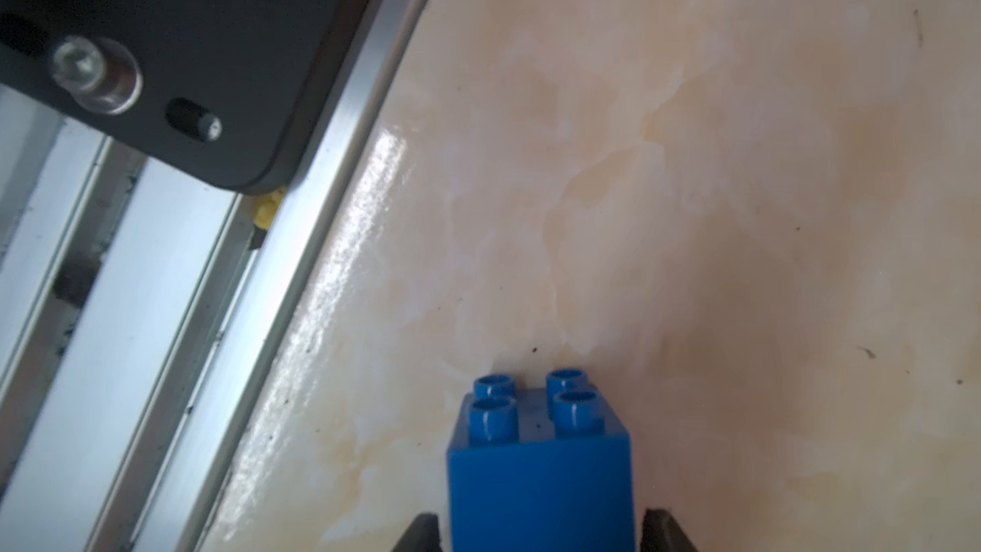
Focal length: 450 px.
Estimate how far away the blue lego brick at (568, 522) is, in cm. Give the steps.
Real size ≈ 3.1 cm
Endpoints: (451, 529), (633, 519)
Size in the image = √((633 - 451)² + (529 - 519)²) = 182 px
Depth = focal length × real size / size in the image = 450 × 3.1 / 182 = 7.7 cm
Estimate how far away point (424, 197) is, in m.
0.106
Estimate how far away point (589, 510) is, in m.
0.078
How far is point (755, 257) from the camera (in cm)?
11.3
